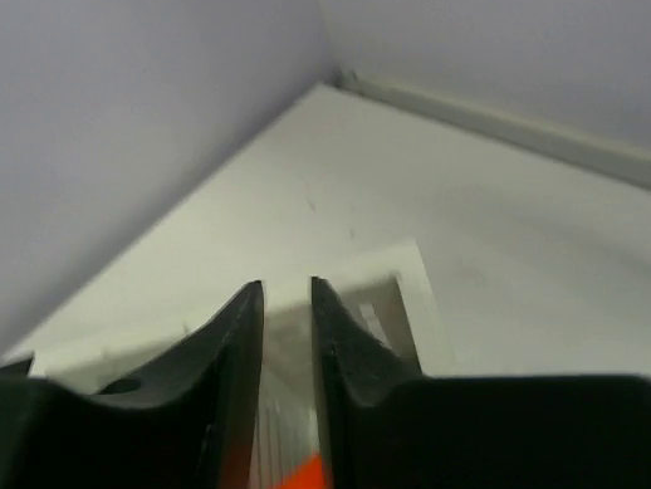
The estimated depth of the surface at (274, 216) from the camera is 0.430 m.
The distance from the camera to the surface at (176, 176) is 0.501 m.
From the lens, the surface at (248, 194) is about 0.459 m away.
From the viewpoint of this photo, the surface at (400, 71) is 0.491 m away.
